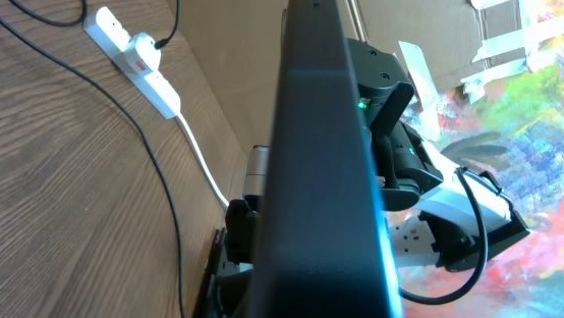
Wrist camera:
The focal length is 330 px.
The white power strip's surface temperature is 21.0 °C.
(1) What's the distance from my viewpoint to the point at [137, 58]?
Solution: Around 510 mm.
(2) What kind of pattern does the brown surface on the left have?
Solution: Wood grain
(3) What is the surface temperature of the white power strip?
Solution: 21.0 °C
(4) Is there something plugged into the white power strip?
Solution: Yes, a white plug or adapter.
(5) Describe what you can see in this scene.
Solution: A long dark object runs down the middle of the view, very close to the camera, with black and white robotic-looking parts behind it. On the left is a brown wooden surface with black cables and a white power strip. On the right are brown cardboard-like panels with strips of pale tape and a colourful, paint-like surface.
